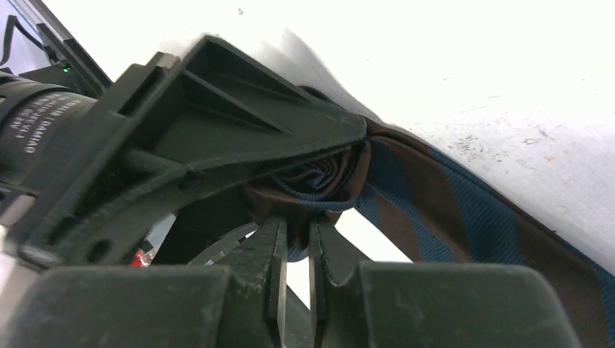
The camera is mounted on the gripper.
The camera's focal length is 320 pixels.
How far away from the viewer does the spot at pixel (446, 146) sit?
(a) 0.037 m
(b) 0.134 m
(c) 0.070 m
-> (b) 0.134 m
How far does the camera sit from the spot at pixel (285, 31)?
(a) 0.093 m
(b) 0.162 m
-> (b) 0.162 m
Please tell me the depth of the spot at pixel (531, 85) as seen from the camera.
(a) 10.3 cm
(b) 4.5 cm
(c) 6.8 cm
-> (a) 10.3 cm
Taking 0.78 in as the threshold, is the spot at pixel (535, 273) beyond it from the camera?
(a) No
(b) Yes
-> (b) Yes
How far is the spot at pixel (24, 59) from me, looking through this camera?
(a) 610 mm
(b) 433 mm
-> (a) 610 mm
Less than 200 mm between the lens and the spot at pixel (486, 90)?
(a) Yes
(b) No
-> (a) Yes
